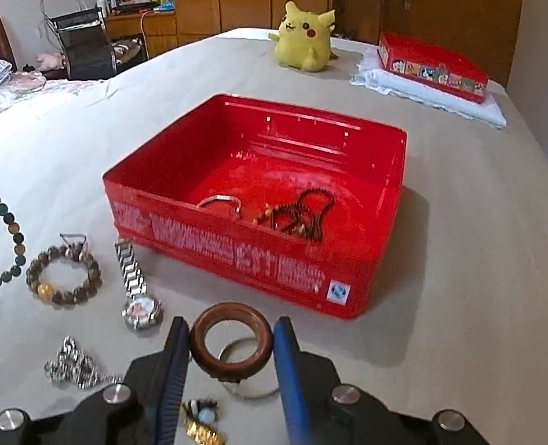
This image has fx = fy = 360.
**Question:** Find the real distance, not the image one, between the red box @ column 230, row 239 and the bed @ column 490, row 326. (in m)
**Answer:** 0.243

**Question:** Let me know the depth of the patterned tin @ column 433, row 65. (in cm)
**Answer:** 67.7

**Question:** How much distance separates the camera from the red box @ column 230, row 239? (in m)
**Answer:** 0.268

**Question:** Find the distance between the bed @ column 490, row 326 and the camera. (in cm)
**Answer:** 26.7

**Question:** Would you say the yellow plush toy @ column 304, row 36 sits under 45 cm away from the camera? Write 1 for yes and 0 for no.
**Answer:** 0

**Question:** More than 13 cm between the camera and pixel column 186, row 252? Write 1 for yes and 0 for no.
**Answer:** 1

